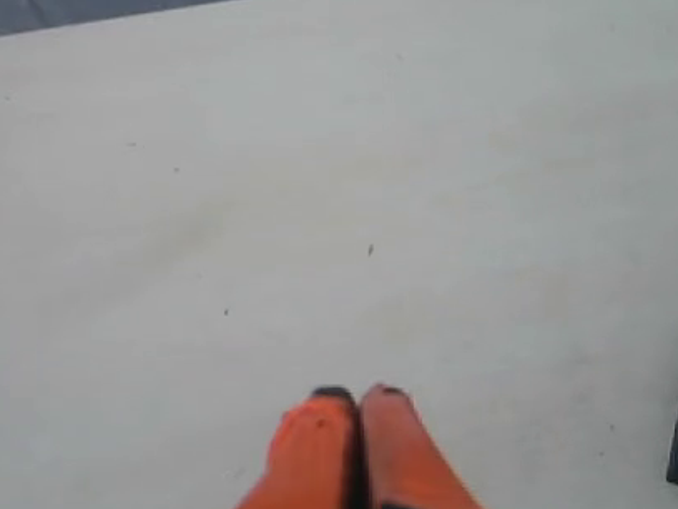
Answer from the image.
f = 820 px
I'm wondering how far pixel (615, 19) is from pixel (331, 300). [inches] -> 11.6
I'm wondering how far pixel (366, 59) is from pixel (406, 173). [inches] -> 4.2
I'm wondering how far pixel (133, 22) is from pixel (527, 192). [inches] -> 12.2
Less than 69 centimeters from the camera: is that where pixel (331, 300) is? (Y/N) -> Y
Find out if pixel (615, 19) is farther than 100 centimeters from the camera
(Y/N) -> N
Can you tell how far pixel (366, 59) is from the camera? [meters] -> 0.550
